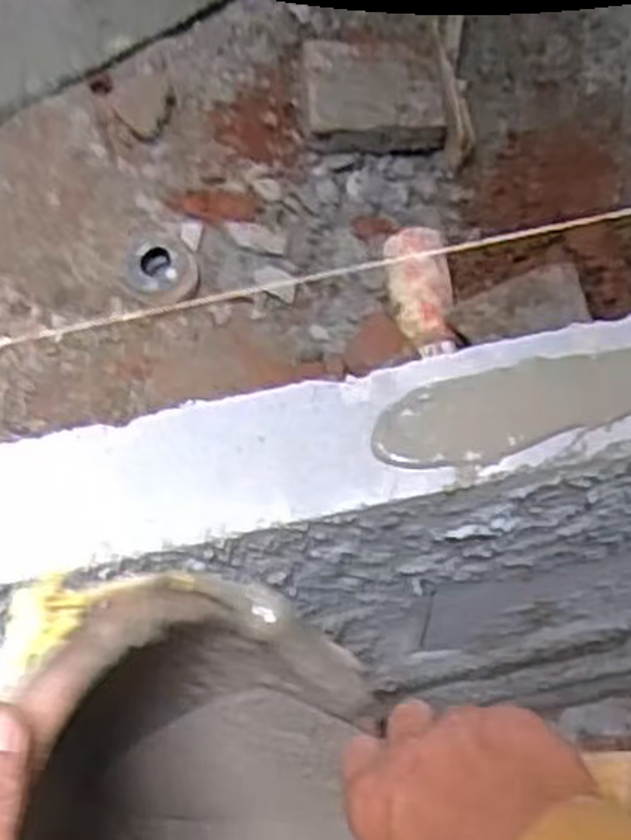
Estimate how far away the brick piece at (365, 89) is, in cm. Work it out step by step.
Endpoints: (302, 96), (444, 96)
Actual span ≈ 21.2 cm
Apparent span = 444 − 302 = 142 px
Focal length ≈ 1030 px
Depth = focal length × actual span ÷ apparent span = 1030 × 21.2 ÷ 142 = 153.8 cm
